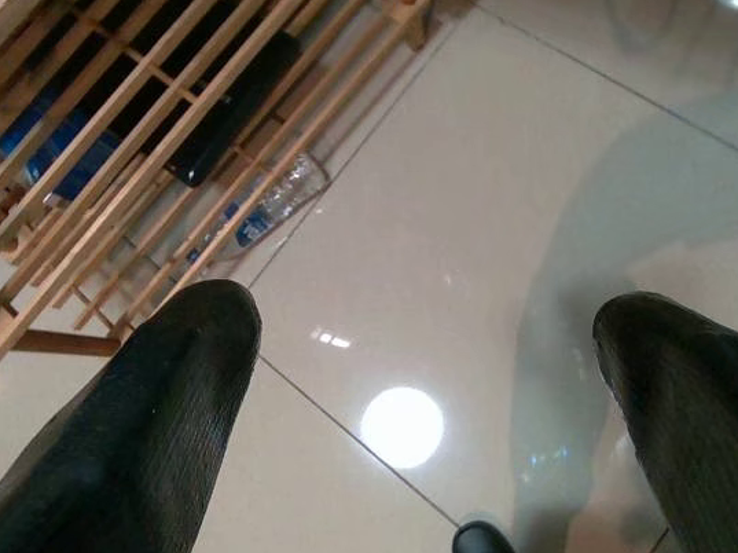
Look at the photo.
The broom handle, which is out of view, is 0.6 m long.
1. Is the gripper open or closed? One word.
Open
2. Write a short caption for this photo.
Two dark gripper fingers hover over a shiny tiled floor beside a slatted wooden rack.
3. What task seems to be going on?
Possibly picking up a bottle
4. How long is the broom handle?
The broom handle is 0.6 m long.
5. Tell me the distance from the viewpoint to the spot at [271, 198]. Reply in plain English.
From where the picture was taken, the spot at [271, 198] is about 28.6 inches away.
